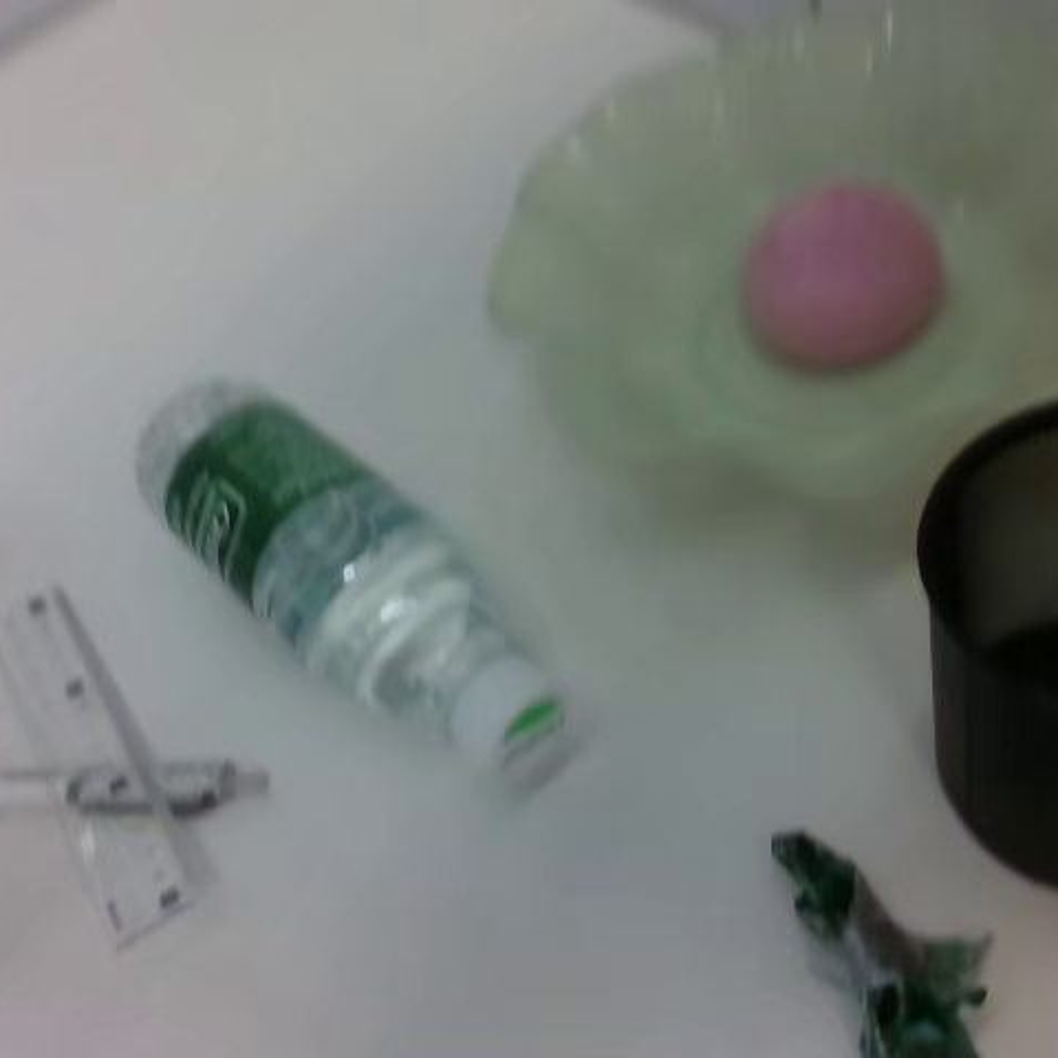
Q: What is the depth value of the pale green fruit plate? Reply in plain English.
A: The depth is 44.4cm.
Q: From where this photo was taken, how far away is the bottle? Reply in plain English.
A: That's 38.3cm.
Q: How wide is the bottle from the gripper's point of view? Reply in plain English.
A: Something like 5.6cm.
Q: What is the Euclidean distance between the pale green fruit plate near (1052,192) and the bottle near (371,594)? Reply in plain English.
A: Close to 26.0cm.
